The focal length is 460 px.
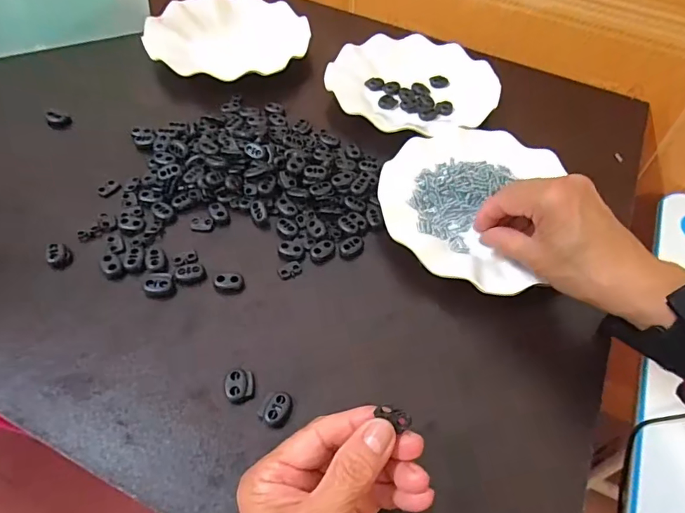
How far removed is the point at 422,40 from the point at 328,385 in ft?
1.459

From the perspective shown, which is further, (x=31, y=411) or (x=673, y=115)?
(x=673, y=115)

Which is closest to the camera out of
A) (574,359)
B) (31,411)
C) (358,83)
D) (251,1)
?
(31,411)

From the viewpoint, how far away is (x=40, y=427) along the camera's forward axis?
0.292 m

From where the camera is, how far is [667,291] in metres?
0.253

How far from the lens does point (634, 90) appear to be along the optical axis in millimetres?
541

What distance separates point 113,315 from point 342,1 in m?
0.529

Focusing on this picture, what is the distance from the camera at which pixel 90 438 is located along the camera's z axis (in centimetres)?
28.8

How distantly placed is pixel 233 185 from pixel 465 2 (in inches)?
16.18

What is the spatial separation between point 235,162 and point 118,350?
0.183 metres

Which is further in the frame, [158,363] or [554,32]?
[554,32]

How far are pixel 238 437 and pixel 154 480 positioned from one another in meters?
0.051

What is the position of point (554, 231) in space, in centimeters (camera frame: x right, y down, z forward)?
(13.8, -1.6, 29.0)

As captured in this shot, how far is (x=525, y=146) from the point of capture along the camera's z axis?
43.6 centimetres

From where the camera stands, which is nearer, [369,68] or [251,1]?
[369,68]

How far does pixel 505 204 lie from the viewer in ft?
1.046

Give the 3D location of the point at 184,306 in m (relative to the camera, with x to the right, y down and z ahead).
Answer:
(-0.115, 0.037, 0.348)

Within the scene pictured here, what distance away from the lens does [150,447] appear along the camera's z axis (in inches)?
11.22

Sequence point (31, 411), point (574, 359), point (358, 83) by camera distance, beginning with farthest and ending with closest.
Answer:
point (358, 83), point (574, 359), point (31, 411)

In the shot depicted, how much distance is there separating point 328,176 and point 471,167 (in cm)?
13.4

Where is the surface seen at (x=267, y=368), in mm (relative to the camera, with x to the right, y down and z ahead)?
(-51, 76, 318)

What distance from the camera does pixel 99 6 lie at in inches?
23.22

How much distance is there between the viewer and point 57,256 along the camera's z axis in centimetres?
36.3
